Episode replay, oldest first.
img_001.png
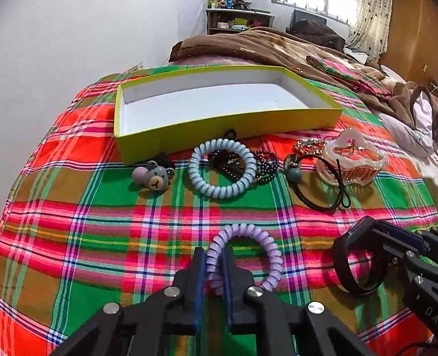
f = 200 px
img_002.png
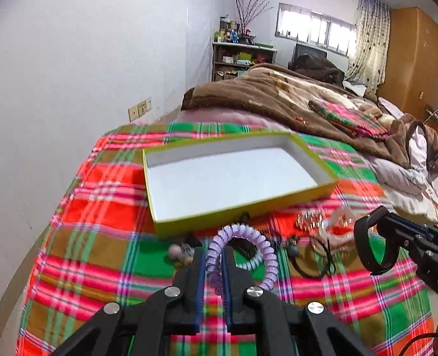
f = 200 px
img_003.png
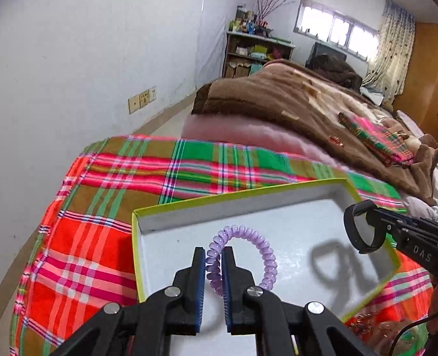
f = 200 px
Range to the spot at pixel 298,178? About 27.4 cm.
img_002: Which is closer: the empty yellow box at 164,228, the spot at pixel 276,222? The empty yellow box at 164,228.
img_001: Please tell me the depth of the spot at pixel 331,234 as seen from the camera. About 13.6 cm.
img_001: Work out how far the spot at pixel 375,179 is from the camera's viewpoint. About 18.4 cm.
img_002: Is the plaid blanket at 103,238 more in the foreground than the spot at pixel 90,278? No.
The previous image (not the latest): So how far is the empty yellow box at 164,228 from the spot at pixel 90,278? About 10.2 cm.
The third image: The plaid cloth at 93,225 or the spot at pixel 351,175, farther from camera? The spot at pixel 351,175.
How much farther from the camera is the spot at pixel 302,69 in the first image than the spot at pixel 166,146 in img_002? 25.3 cm.
